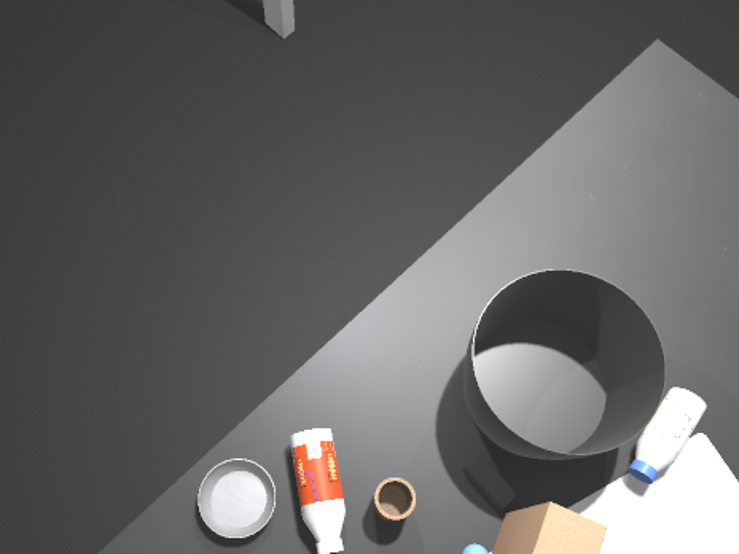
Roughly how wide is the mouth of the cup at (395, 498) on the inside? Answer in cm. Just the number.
3.9
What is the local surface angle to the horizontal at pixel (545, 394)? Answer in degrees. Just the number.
0
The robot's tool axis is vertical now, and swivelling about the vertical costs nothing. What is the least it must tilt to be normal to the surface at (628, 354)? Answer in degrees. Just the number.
83
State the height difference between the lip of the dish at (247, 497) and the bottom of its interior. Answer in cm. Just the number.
1.9
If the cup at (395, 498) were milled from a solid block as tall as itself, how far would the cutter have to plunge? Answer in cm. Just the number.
4.6
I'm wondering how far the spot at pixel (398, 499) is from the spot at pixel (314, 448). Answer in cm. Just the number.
12.2
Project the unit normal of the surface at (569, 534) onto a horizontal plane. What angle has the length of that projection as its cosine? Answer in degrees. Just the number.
90
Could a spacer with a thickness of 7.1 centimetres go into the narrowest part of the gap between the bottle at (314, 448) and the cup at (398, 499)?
no
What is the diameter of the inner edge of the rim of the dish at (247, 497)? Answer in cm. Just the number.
8.9
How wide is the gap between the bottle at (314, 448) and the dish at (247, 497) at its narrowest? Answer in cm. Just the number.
2.7
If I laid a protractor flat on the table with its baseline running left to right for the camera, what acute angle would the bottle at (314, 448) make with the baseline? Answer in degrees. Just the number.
79
